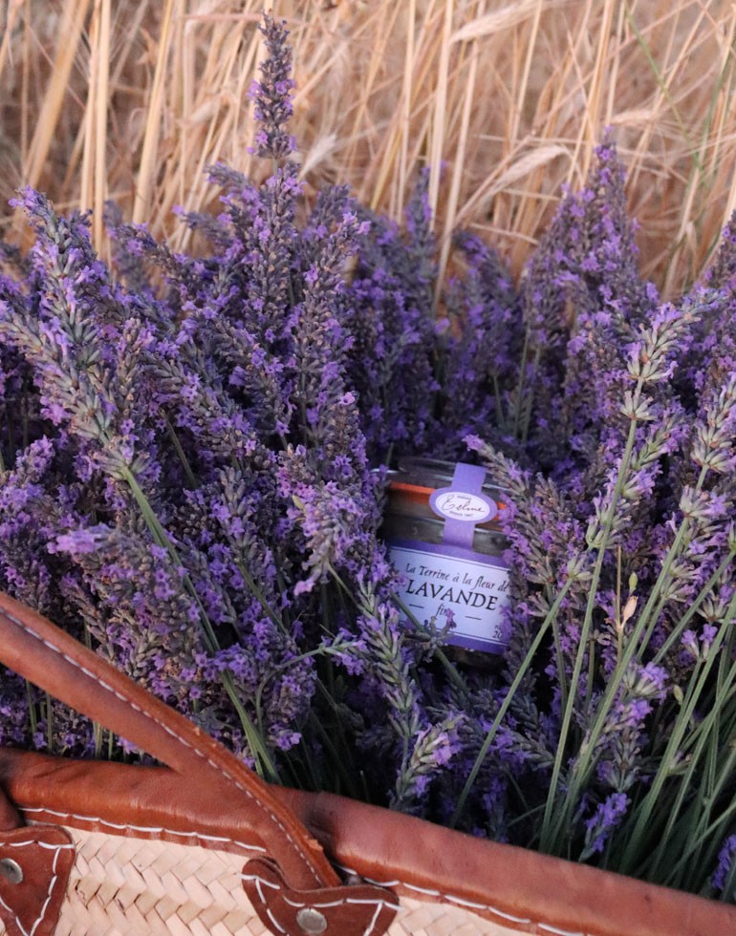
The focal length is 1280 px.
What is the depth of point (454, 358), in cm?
74.6
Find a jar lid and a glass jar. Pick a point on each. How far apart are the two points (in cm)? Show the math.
Jar lid: at (448, 496), depth ≈ 63.7 cm
Glass jar: at (450, 552), depth ≈ 63.6 cm
Offset across the image ≈ 2.8 cm
Depth offset = 63.7 - 63.6 = 0.1 cm
Distance = sqrt(offset across the image^2 + depth offset^2) = sqrt(2.8^2 + 0.1^2) = 2.8 cm
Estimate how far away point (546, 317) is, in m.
0.715
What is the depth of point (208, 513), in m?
0.567
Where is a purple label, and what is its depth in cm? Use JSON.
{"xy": [454, 591], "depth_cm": 63.4}
